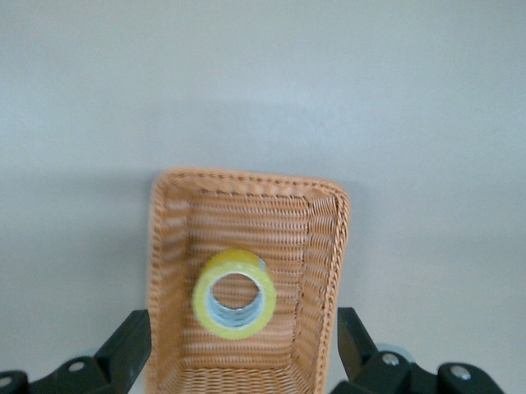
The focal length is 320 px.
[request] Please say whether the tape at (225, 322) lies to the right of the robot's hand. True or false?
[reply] false
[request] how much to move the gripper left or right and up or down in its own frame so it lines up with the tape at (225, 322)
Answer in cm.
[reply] Move 4.0 centimeters left and 13.9 centimeters down.
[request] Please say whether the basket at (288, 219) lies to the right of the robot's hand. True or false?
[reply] true
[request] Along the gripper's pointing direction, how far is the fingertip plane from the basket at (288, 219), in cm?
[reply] 28.2 centimeters in the pointing direction.
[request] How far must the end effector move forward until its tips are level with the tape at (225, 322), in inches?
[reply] About 10.0 inches, forward only.
